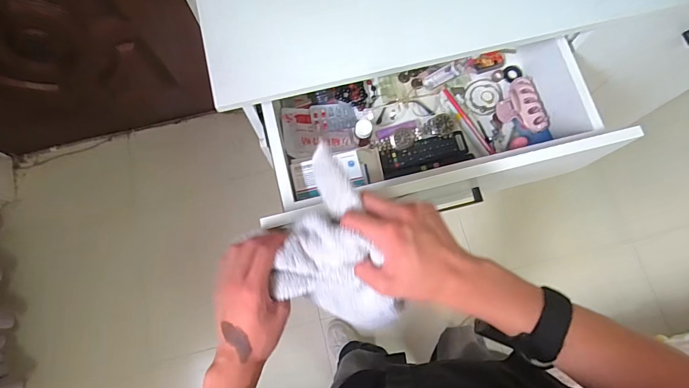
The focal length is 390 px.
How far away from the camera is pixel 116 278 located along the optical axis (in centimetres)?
153.9

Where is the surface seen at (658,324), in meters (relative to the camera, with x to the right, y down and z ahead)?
(1.179, 0.489, 1.478)

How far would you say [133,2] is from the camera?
1.262 metres

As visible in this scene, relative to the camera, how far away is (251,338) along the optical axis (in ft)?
1.317

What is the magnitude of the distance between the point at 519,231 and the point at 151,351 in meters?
1.524

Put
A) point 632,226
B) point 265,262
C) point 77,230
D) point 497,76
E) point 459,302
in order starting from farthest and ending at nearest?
point 632,226 → point 77,230 → point 497,76 → point 265,262 → point 459,302

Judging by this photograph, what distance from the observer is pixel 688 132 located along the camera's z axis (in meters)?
1.567

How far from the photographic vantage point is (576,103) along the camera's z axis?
62.4 cm

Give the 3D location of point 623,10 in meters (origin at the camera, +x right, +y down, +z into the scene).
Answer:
(0.753, -0.494, 1.061)

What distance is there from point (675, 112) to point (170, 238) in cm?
206.3

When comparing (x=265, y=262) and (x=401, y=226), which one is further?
(x=265, y=262)

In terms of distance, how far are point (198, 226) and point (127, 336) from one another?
49.4cm

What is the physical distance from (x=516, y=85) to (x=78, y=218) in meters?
1.613

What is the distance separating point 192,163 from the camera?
1.726 m

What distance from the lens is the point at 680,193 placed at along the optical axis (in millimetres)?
1621

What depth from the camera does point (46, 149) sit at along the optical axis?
5.360ft

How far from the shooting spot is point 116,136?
1.659 meters

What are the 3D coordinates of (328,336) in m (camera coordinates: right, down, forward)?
(-0.058, 0.521, 1.433)

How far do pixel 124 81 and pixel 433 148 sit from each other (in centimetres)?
119.1

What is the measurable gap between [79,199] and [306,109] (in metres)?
1.311

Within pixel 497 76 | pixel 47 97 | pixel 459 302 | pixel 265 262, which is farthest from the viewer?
pixel 47 97

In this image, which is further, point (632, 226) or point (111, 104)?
point (632, 226)
